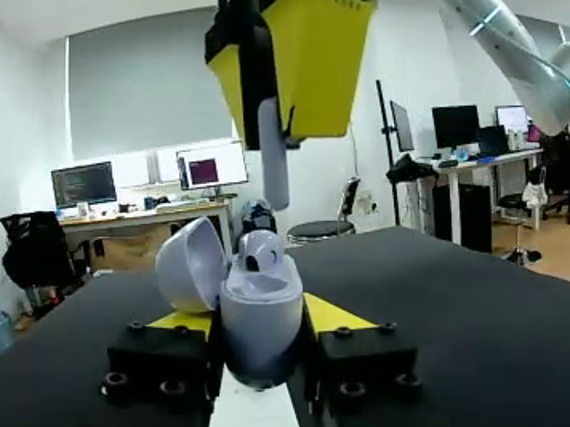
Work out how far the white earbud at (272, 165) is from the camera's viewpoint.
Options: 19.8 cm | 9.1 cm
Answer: 9.1 cm
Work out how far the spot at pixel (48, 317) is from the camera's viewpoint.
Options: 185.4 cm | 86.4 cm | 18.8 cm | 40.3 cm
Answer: 40.3 cm
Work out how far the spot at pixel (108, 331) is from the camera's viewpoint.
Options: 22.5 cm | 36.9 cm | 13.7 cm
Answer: 36.9 cm
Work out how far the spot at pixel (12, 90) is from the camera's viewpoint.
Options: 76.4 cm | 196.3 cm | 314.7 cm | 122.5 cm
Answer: 196.3 cm
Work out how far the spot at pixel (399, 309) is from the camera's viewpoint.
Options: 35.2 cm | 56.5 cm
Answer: 35.2 cm
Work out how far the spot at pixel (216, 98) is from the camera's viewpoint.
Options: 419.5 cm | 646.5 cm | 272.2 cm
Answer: 272.2 cm
